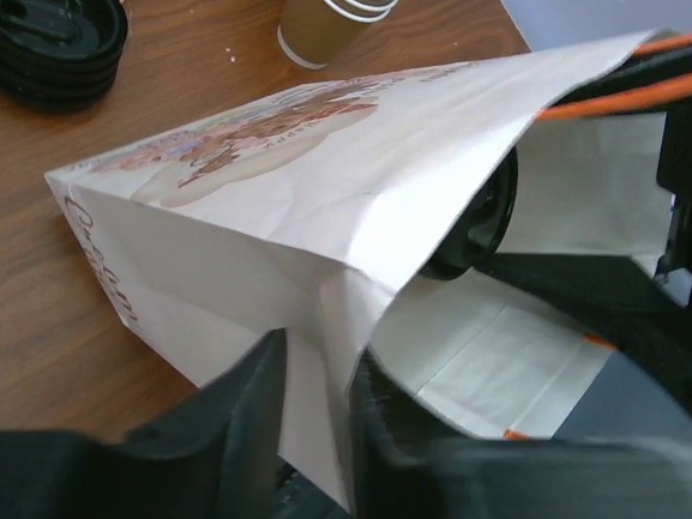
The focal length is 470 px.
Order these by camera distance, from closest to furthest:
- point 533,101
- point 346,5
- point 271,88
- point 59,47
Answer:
1. point 533,101
2. point 59,47
3. point 346,5
4. point 271,88

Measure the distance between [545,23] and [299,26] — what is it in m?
0.483

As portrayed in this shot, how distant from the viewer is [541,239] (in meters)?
0.238

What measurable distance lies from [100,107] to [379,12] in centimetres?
23.8

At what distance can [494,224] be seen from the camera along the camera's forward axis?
234 millimetres

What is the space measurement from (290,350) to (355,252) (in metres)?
0.050

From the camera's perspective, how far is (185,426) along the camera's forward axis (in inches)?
2.95

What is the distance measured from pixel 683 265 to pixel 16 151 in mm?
400

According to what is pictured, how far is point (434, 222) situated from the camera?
4.28 inches

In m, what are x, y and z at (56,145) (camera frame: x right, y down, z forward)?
(-0.210, -0.083, 0.334)

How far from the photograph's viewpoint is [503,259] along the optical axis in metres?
0.229

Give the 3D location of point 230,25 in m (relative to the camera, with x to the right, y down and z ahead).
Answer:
(-0.108, -0.219, 0.436)

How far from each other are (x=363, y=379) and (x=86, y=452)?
0.229 ft

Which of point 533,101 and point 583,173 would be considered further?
point 583,173

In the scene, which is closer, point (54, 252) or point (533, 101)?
point (533, 101)

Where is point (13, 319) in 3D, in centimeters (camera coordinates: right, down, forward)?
(-21.4, 3.9, 29.5)

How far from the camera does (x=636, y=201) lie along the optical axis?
0.212 m

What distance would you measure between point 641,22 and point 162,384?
74.1 centimetres

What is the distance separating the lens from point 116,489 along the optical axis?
4.1 centimetres

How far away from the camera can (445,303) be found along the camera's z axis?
24.1 cm

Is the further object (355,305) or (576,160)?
(576,160)

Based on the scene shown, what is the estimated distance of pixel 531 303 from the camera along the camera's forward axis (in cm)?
23.7

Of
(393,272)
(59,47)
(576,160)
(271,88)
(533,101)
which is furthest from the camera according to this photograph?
(271,88)
